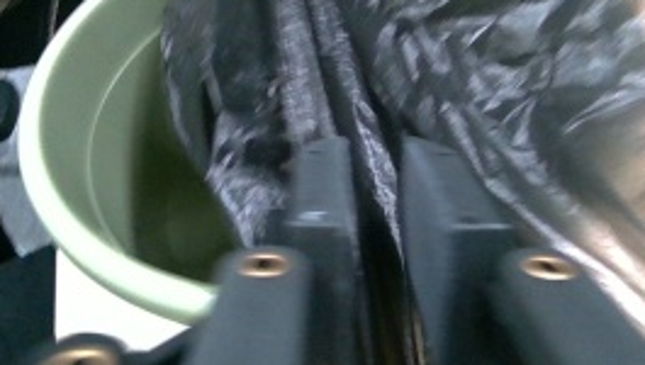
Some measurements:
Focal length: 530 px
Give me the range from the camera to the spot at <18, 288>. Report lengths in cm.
The z-distance from the camera to the spot at <18, 288> is 46.6 cm.
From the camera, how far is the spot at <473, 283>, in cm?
From the lens, the spot at <473, 283> is about 7.3 cm away.
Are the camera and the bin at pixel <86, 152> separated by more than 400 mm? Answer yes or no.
no
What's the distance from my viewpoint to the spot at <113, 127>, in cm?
In this image, the depth of the spot at <113, 127> is roughly 23.0 cm.
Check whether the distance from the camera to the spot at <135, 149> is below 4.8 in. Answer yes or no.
no
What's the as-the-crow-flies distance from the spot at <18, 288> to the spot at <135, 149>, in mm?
The estimated distance from the spot at <135, 149> to the spot at <18, 288> is 306 mm.
